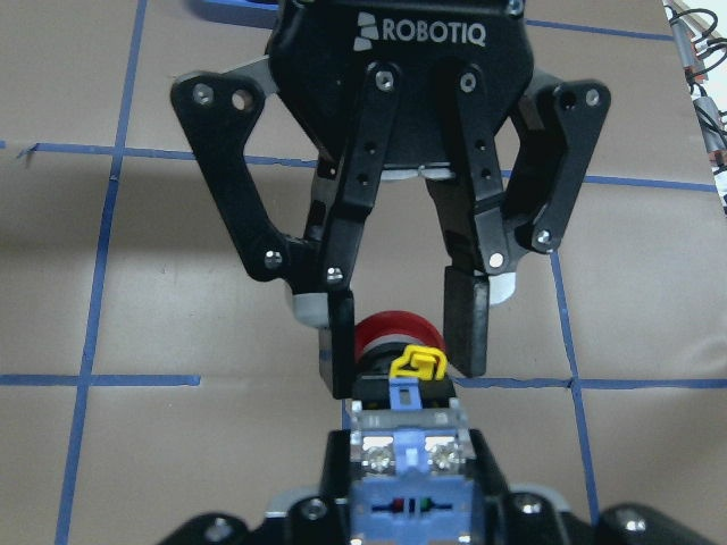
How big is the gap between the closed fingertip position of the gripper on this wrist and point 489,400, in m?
0.39

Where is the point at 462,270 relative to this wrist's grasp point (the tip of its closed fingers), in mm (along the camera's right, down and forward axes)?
(24, -58, 32)

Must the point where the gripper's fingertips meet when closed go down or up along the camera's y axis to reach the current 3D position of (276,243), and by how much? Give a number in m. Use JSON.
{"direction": "up", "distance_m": 0.067}

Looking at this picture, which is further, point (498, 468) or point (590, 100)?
point (590, 100)

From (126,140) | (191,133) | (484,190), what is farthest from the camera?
(126,140)

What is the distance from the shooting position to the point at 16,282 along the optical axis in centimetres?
50.0

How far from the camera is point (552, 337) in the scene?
561 mm

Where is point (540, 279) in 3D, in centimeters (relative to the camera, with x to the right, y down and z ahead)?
(19.2, 0.8, 58.2)

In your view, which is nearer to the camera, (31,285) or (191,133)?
(191,133)

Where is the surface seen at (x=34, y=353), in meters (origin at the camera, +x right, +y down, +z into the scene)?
(-0.302, 0.074, 0.480)

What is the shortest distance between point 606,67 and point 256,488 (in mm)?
672

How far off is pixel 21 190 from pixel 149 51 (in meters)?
0.21

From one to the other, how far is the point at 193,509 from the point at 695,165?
0.70 metres

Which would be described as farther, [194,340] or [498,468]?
[194,340]

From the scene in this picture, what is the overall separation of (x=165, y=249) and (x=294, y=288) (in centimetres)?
40.4

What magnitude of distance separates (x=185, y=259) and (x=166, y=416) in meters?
0.15

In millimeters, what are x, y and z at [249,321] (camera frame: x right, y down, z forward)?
(-114, 48, 519)

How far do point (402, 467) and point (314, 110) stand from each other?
0.344 feet

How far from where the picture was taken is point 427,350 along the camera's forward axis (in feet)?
0.60

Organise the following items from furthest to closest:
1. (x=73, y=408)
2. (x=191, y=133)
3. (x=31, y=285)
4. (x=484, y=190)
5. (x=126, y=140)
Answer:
1. (x=126, y=140)
2. (x=31, y=285)
3. (x=73, y=408)
4. (x=484, y=190)
5. (x=191, y=133)

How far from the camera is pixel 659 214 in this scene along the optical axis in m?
0.64

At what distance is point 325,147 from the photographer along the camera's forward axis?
6.45 inches

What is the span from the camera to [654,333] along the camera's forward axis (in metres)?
0.58

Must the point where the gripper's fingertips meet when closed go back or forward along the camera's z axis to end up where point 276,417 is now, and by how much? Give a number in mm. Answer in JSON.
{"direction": "forward", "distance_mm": 332}

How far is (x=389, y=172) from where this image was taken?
171mm

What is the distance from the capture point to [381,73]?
0.515 ft

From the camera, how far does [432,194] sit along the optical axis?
194 mm
